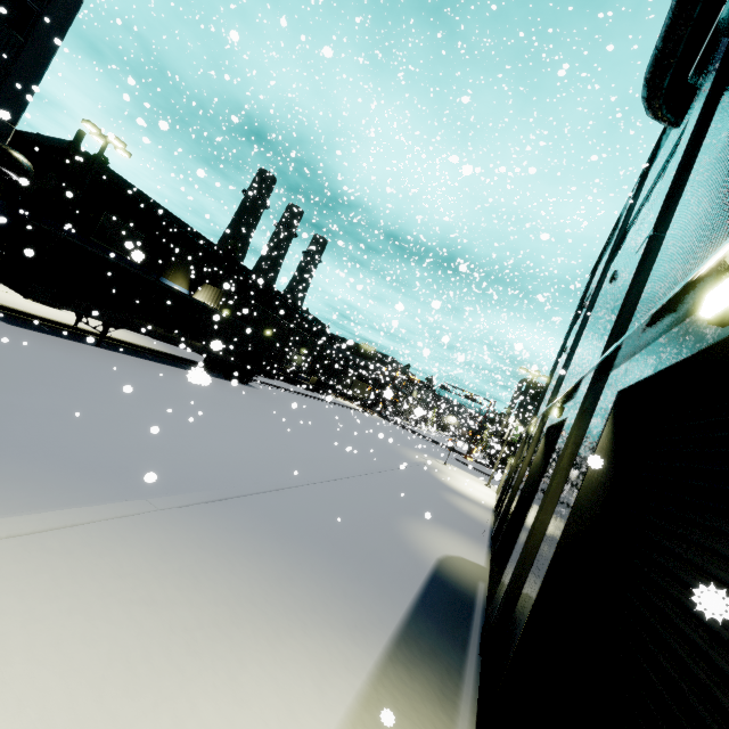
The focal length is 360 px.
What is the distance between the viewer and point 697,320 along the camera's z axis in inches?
124

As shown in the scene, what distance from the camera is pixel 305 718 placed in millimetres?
3379

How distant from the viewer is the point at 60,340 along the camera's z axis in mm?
15086

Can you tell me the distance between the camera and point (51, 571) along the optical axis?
372 centimetres

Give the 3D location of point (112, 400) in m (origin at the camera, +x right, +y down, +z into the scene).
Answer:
(-7.31, 1.04, 10.55)

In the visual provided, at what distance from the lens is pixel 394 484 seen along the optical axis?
14.8 metres

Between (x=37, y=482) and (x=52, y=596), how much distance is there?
282 cm

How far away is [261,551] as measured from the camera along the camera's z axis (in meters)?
5.77

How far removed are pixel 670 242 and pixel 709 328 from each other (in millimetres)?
3553

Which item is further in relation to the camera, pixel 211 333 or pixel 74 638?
pixel 211 333

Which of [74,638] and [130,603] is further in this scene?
[130,603]

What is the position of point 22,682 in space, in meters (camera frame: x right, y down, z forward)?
(-2.52, 2.34, 2.68)

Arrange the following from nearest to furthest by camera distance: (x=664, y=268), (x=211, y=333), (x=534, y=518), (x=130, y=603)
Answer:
1. (x=130, y=603)
2. (x=664, y=268)
3. (x=534, y=518)
4. (x=211, y=333)

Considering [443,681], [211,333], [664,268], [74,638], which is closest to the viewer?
[74,638]

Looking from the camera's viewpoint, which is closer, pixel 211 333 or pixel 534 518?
pixel 534 518

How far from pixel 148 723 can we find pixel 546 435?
12.1 meters

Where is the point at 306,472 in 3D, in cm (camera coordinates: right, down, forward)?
(-191, 357, 1210)

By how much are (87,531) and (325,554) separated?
369 cm

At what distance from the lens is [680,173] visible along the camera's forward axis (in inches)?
240

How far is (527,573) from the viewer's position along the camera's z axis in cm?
561

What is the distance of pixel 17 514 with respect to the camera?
4551mm

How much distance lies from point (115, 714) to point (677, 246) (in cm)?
775

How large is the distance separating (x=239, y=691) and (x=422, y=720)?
2039 mm
